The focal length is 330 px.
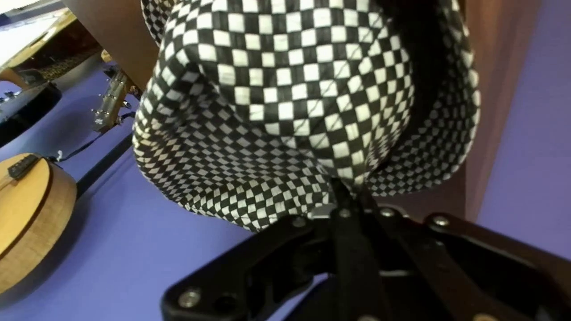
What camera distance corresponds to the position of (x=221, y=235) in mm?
492

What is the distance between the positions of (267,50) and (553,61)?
19.41 inches

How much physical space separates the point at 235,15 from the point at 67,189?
2.055ft

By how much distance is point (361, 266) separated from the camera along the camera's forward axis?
0.09 meters

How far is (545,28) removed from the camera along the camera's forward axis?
0.49 m

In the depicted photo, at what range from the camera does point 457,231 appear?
11.3cm

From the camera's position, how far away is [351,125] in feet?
0.42

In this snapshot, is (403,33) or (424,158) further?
(424,158)

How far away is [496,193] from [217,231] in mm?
370

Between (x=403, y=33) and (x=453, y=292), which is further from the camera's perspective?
(x=403, y=33)

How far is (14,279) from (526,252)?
2.146 ft

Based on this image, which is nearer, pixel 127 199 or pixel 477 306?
pixel 477 306

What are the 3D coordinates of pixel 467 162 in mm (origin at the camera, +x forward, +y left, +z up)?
(223, -122, 0)

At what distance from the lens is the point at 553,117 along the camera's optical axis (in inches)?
15.18

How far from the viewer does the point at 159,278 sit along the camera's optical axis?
47.8cm

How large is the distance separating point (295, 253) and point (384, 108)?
6.9 cm

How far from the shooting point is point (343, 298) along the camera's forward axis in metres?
0.08

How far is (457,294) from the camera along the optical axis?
7.7 centimetres

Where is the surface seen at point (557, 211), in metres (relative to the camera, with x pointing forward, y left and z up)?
(0.316, -0.260, -0.047)

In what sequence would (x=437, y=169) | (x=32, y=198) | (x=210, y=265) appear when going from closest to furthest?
(x=210, y=265)
(x=437, y=169)
(x=32, y=198)

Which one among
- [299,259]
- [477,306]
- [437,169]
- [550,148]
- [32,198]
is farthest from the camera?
[32,198]

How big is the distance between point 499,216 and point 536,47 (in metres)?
0.29

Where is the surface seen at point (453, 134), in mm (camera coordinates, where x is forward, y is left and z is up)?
(151, -76, 13)
